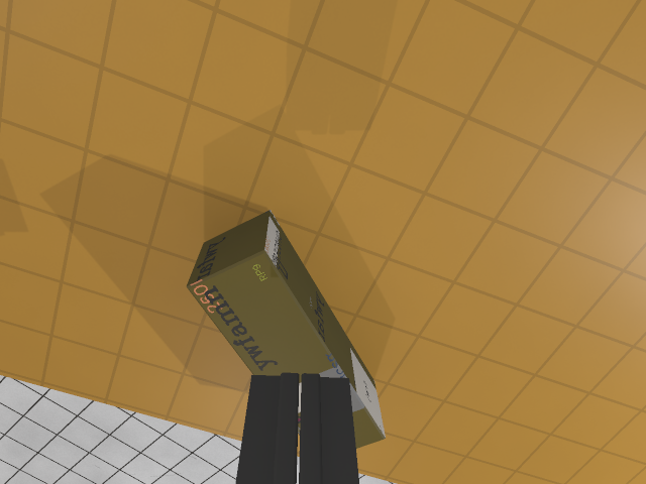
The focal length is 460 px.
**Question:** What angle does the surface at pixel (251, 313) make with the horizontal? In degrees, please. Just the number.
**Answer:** 0

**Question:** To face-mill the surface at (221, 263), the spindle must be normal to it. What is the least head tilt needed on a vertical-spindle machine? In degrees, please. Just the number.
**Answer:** 90

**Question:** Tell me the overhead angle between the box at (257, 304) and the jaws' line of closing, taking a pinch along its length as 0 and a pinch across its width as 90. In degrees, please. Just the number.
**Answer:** 61

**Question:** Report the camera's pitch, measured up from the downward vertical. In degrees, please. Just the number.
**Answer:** 28

